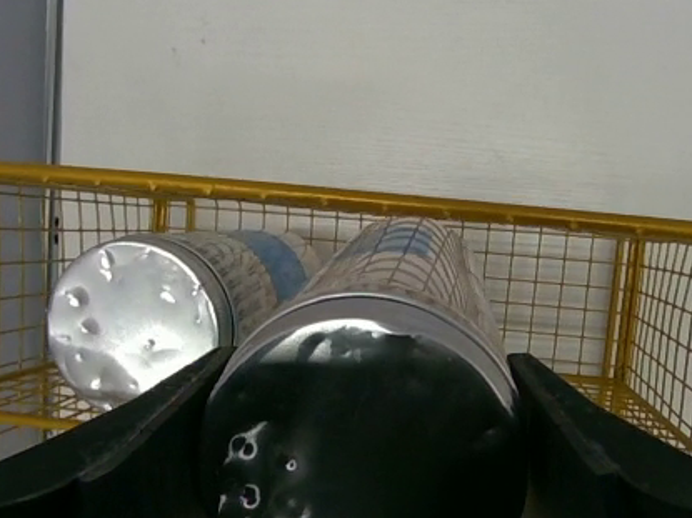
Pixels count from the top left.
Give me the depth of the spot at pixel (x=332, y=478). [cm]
9.8
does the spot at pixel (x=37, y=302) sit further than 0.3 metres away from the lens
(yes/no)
yes
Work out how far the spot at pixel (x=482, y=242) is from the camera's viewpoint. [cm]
36.5
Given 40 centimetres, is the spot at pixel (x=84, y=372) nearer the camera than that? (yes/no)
yes
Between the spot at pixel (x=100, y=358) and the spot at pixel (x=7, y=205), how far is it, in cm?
27.8
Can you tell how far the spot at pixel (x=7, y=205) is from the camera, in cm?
43.6
